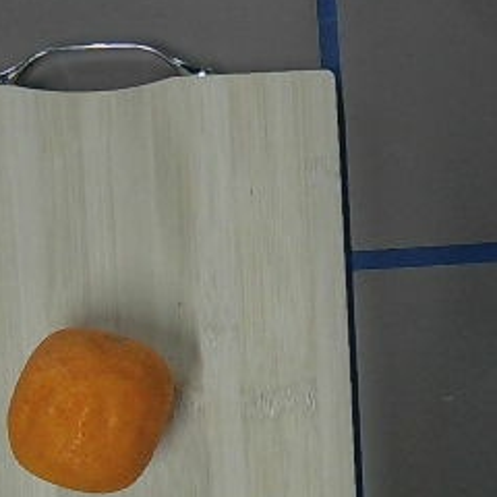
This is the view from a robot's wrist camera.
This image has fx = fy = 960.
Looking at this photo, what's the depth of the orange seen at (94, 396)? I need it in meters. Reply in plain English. In this image, the depth of the orange seen at (94, 396) is roughly 0.437 m.
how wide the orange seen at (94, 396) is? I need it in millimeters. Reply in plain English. The physical width of the orange seen at (94, 396) comes out to 70 mm.
